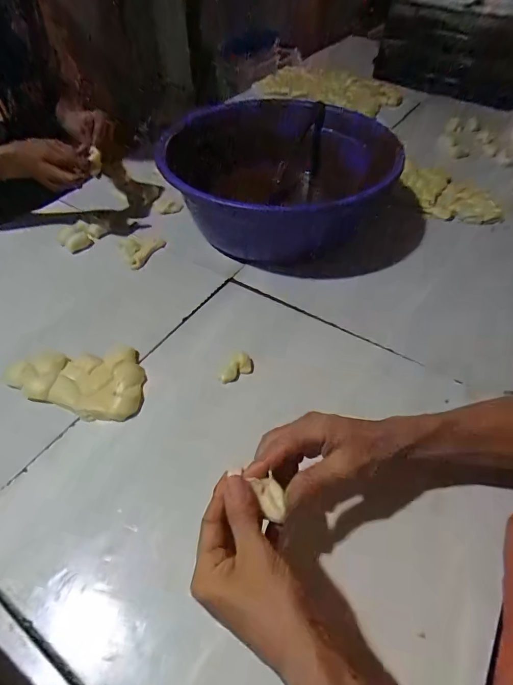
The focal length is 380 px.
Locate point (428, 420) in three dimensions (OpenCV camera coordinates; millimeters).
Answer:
(167, 76, 369)

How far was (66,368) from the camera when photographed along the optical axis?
1.740 feet

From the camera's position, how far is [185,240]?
2.417 ft

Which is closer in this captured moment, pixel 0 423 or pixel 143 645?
pixel 143 645

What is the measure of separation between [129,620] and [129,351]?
12.95 inches

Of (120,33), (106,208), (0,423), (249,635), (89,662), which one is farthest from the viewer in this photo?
(106,208)

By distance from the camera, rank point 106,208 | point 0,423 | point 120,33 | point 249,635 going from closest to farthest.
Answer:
point 249,635 → point 120,33 → point 0,423 → point 106,208

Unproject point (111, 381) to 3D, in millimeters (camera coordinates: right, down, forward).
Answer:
(-195, 52, 509)

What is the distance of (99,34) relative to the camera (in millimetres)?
531

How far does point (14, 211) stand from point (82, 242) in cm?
23.9

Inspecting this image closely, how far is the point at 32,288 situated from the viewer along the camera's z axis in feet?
2.38

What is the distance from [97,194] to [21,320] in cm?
31.2

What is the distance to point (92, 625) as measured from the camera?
1.158 feet

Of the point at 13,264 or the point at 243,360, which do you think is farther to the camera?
the point at 13,264

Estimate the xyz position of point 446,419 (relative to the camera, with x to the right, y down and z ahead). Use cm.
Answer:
(18.4, 7.5, 36.8)

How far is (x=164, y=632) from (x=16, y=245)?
666mm

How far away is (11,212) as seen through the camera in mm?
829

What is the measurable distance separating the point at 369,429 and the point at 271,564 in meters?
0.15

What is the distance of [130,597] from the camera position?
37.4cm

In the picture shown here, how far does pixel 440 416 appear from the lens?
37.4cm

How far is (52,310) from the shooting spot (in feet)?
2.44

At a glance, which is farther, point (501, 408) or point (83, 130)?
point (83, 130)

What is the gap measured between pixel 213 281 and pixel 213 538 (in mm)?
506
